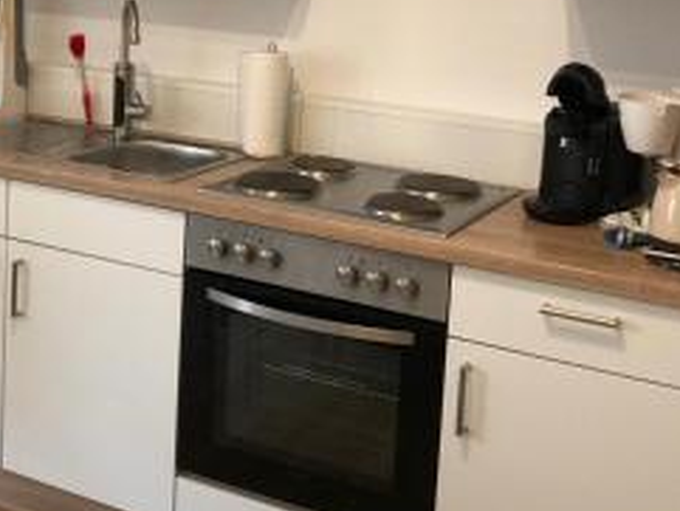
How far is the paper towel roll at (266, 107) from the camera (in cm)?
298.6
